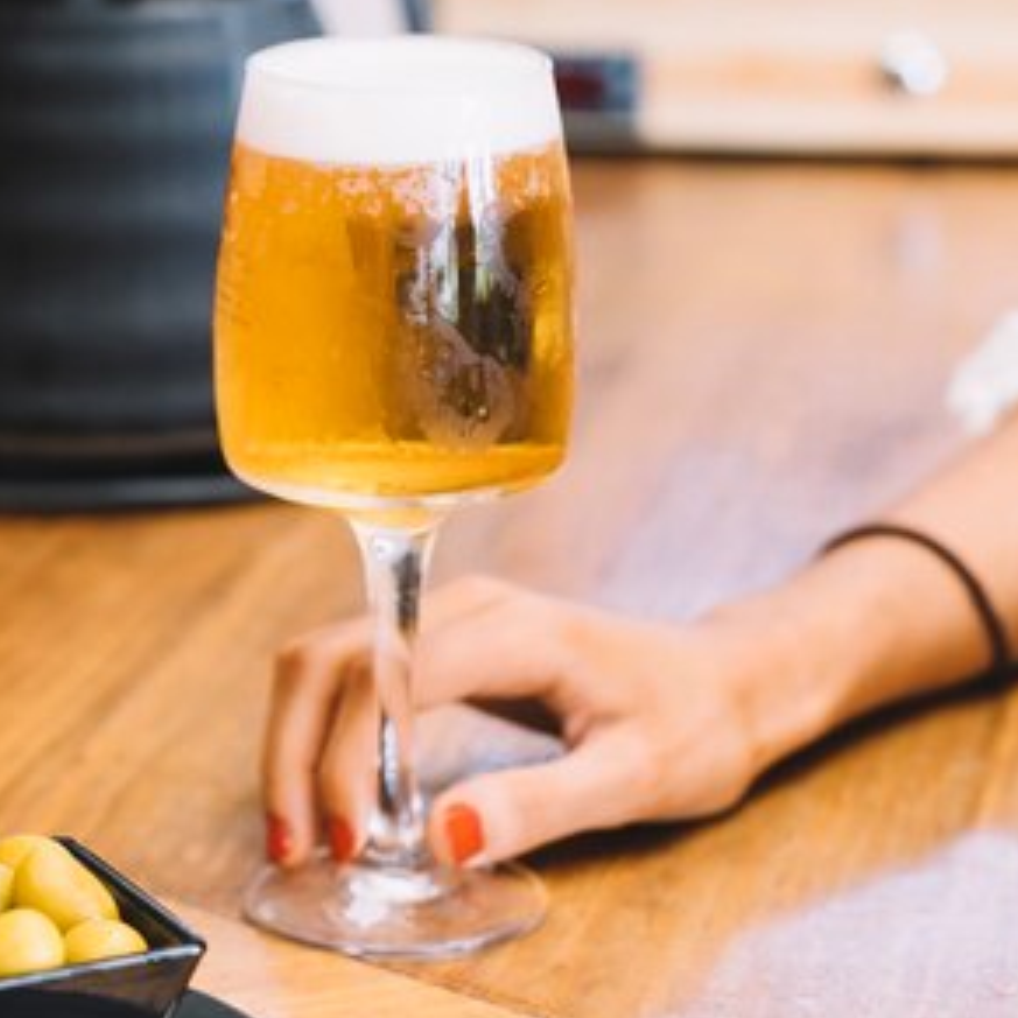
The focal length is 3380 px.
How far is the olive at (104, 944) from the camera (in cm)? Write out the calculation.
Edge pixels: (64, 948), (146, 942)
True size ≈ 2.0 cm
Apparent size = √((146 - 64)² + (948 - 942)²) = 82 px
Distance from the camera = focal length × true size / apparent size = 3380 × 2.0 / 82 = 82.4 cm
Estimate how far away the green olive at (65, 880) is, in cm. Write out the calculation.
Edge pixels: (17, 860), (119, 920)
True size ≈ 2.9 cm
Apparent size = √((119 - 17)² + (920 - 860)²) = 118 px
Distance from the camera = focal length × true size / apparent size = 3380 × 2.9 / 118 = 83.1 cm
